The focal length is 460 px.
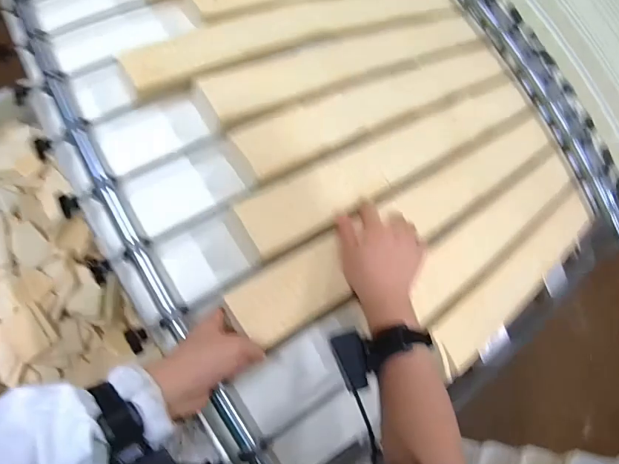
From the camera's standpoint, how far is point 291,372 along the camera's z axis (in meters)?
0.563

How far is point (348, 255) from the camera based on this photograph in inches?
21.43

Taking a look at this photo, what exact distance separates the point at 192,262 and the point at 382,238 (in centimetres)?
23.8

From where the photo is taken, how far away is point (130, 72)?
57.8 cm

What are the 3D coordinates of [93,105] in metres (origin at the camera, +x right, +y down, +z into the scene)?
(-0.298, -0.188, 0.577)

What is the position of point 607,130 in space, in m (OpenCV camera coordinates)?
(0.903, -0.333, 1.144)

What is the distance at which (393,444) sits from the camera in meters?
0.406

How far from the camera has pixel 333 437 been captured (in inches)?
22.00

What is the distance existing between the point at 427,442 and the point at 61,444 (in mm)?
323

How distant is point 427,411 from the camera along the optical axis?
1.350ft

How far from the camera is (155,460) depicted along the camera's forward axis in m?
0.346

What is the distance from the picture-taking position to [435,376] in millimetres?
440

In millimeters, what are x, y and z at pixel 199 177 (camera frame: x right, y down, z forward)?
(-146, -75, 600)

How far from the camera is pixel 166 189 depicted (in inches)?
22.75

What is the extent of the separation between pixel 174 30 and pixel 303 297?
1.451 feet
